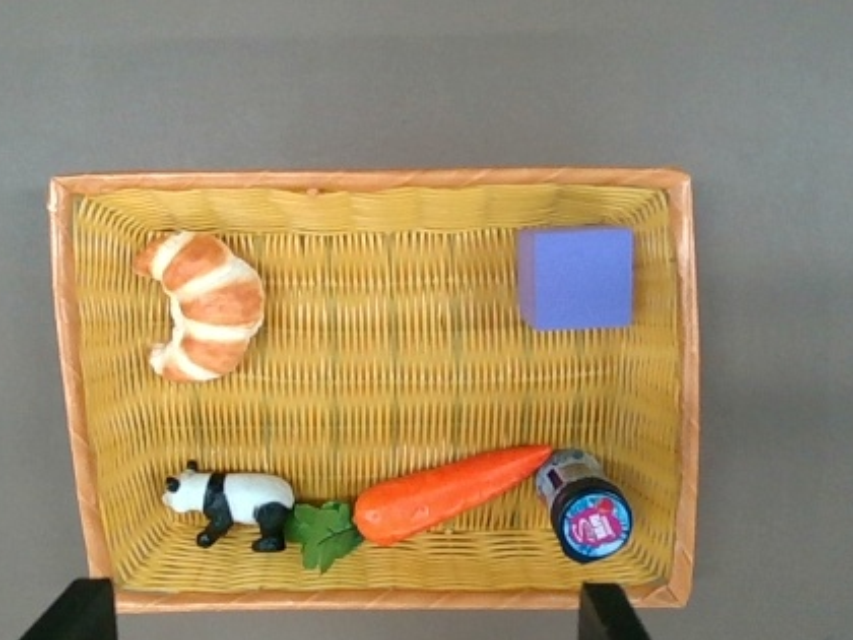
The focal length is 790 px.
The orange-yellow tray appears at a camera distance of 55.2 cm.
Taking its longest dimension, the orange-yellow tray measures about 39.7 cm.
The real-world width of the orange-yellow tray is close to 27.7 cm.
